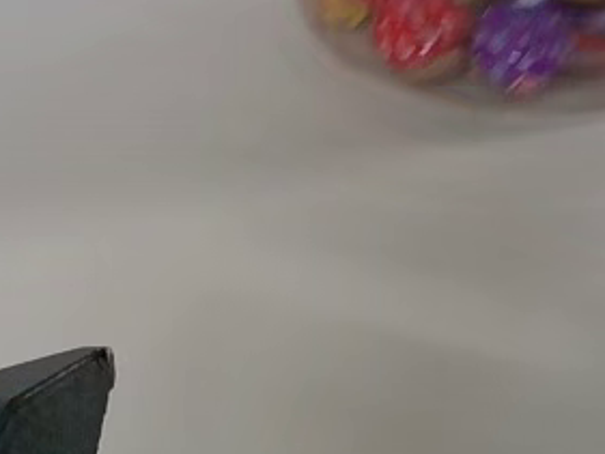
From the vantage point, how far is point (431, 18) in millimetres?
212

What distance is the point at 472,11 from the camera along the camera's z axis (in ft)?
0.677

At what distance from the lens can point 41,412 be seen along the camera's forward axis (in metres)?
0.078

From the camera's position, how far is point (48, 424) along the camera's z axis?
0.079m

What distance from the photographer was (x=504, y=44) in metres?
0.207

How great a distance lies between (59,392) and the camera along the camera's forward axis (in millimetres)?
85

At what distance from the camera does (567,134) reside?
0.223m

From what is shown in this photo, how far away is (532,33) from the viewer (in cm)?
20.5

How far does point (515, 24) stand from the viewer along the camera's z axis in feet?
0.672
